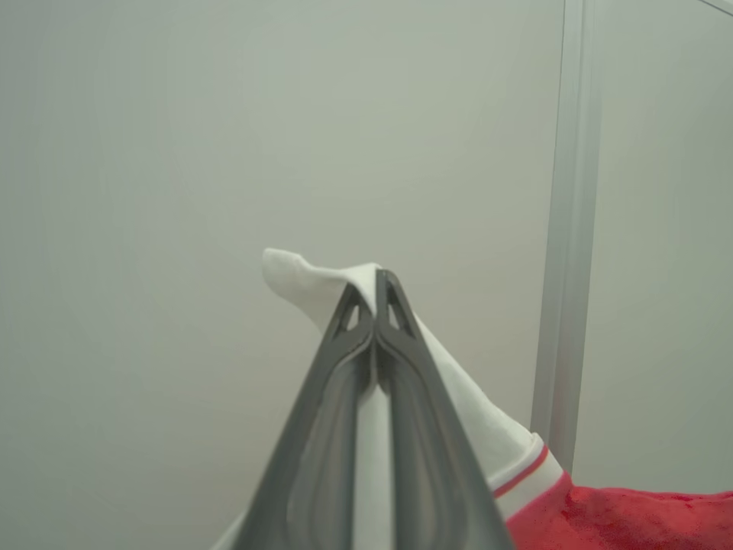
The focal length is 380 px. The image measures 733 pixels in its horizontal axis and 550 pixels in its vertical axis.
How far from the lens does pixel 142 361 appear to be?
1.041 feet

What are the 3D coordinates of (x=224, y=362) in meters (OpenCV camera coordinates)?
(-0.127, 0.079, 0.334)

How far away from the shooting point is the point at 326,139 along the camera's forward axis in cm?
35.4

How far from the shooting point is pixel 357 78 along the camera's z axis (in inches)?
14.16

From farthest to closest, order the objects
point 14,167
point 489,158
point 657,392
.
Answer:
point 657,392
point 489,158
point 14,167

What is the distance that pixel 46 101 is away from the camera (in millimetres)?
296

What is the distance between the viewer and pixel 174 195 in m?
0.319

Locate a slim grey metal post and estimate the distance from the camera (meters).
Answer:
(569, 230), 0.432 meters

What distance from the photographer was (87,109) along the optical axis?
30.1 cm

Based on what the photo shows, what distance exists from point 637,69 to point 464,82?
254mm

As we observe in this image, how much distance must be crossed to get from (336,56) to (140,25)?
17.6cm

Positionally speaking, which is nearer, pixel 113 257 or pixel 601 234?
pixel 113 257

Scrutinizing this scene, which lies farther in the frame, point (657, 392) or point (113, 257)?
point (657, 392)

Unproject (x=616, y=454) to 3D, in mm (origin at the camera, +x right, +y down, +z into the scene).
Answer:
(309, 222, 456)

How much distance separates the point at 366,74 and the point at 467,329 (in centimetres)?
28.4

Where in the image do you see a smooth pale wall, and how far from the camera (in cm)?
(101, 192), 30.6 cm

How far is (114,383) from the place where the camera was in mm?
313

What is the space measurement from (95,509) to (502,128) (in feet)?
1.776

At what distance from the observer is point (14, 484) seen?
0.984 feet
